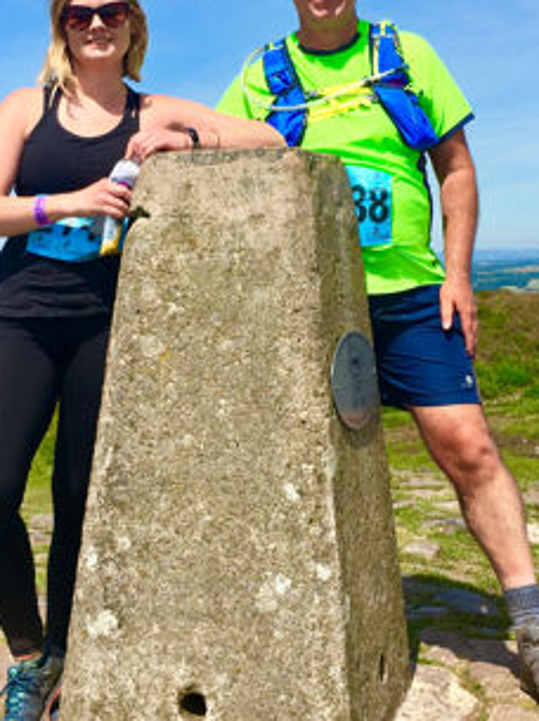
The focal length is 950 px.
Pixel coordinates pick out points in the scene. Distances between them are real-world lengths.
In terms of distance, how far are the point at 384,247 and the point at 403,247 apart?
9cm

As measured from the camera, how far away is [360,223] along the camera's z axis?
4104 millimetres

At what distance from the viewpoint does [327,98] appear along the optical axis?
409 cm

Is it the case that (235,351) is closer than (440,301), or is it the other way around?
(235,351)

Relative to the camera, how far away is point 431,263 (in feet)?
14.0

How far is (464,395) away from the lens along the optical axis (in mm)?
4190

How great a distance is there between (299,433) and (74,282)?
1.12 meters

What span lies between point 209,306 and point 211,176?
49 centimetres

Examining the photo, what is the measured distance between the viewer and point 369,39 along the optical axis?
13.6ft

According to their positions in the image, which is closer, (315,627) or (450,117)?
(315,627)

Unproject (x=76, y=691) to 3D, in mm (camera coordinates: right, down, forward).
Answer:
(-718, 1227, 3701)

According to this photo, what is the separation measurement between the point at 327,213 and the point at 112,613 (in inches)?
66.4

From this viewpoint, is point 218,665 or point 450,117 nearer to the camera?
point 218,665

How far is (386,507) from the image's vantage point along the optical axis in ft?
13.5

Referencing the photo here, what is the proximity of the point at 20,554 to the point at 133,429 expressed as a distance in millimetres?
802

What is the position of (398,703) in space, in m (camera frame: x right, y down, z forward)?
(0.53, 1.40, 4.05)

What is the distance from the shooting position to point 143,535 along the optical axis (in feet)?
11.8

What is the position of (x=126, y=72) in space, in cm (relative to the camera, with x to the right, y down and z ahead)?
(-62, -124, 402)

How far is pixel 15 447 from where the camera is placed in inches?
148

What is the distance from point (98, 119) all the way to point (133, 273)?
2.37 feet

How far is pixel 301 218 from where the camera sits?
11.3ft
